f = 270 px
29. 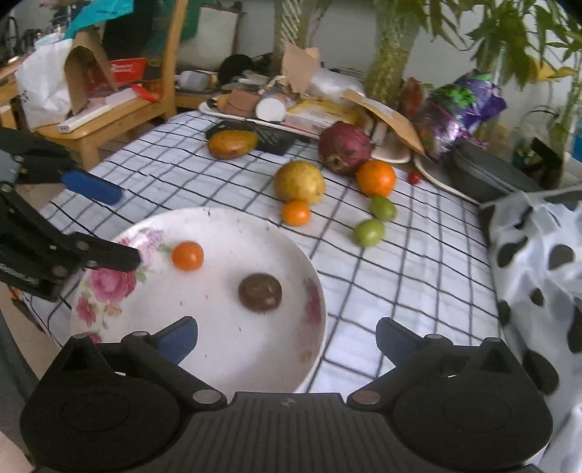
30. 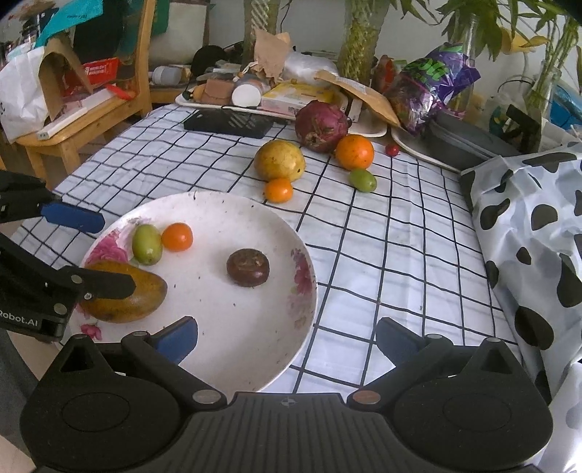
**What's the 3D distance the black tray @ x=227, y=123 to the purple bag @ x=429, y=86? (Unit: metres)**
0.363 m

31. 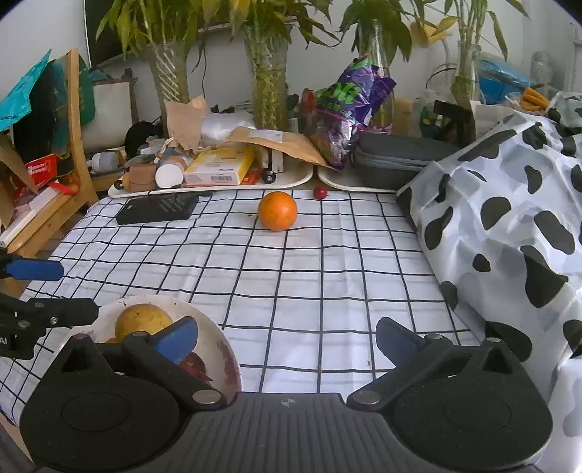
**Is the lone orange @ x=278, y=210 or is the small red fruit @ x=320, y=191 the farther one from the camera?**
the small red fruit

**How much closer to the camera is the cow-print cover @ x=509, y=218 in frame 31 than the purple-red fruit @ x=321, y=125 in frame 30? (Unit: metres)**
0.083 m

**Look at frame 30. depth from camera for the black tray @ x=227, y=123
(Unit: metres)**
0.407 m

